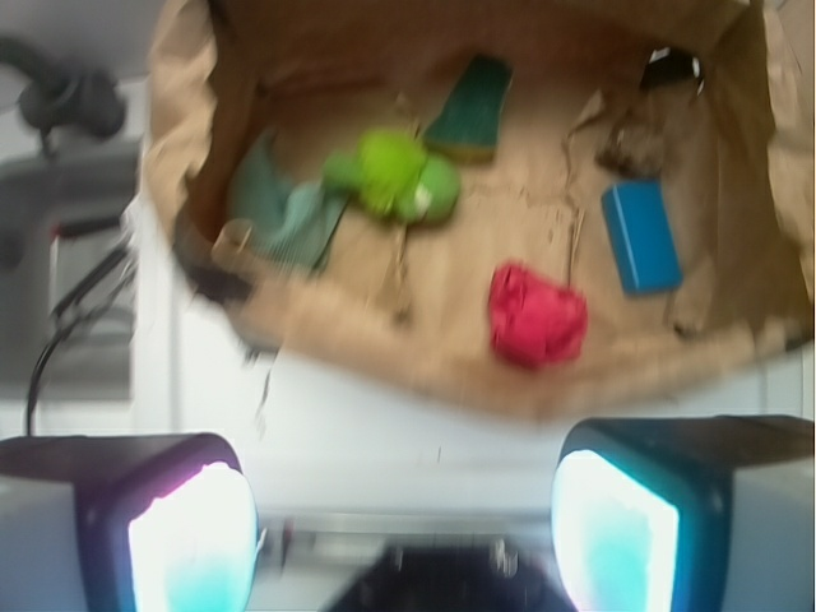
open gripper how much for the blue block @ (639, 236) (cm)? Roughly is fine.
3 cm

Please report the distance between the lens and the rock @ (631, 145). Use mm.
218 mm

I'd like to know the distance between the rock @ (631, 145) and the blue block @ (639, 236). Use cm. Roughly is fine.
5 cm

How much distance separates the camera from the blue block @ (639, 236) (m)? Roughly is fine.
0.23 m

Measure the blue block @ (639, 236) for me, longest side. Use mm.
64 mm

